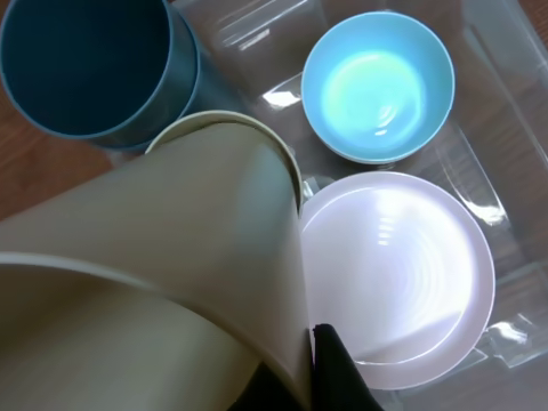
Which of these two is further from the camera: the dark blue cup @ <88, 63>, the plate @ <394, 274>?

the plate

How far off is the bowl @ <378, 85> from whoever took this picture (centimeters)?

roughly 31.8 centimeters

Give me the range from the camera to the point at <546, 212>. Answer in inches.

roughly 12.5 inches

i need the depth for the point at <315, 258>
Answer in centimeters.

roughly 33.3 centimeters

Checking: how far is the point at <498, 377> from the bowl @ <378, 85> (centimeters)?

roughly 29.0 centimeters

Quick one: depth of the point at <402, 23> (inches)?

roughly 11.4 inches

